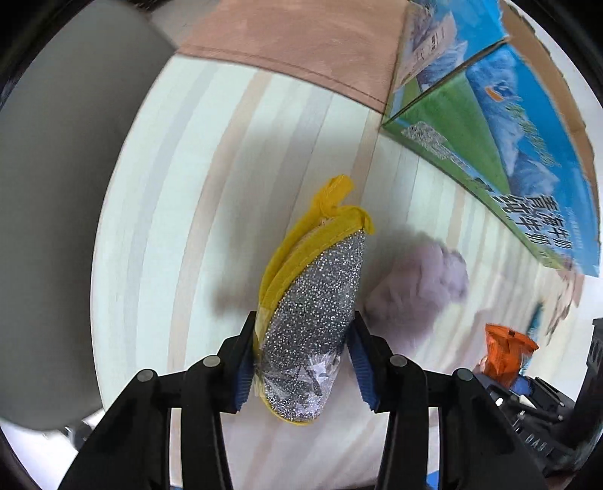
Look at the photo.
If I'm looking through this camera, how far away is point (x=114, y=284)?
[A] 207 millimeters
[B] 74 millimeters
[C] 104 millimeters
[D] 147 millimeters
[C] 104 millimeters
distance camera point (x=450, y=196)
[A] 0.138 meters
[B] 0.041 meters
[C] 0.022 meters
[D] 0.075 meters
[A] 0.138 meters
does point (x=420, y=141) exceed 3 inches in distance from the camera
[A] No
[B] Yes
[B] Yes
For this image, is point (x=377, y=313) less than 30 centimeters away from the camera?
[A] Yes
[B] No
[A] Yes
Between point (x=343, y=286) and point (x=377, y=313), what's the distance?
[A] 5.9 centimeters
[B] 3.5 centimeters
[A] 5.9 centimeters
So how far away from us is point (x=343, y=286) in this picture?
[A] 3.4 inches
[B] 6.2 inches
[A] 3.4 inches
